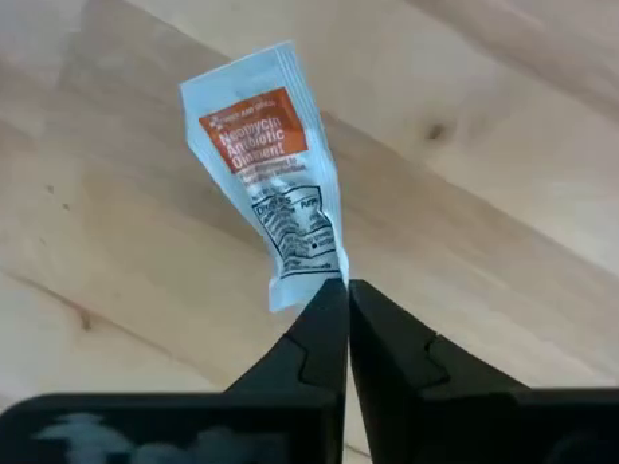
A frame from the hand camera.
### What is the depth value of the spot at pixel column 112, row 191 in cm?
12.7 centimetres

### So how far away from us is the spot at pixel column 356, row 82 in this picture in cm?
11.3 centimetres

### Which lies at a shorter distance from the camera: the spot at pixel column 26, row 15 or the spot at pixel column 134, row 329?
the spot at pixel column 26, row 15

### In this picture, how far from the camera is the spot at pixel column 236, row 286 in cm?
13.4 centimetres

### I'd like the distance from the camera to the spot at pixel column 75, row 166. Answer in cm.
12.5 centimetres

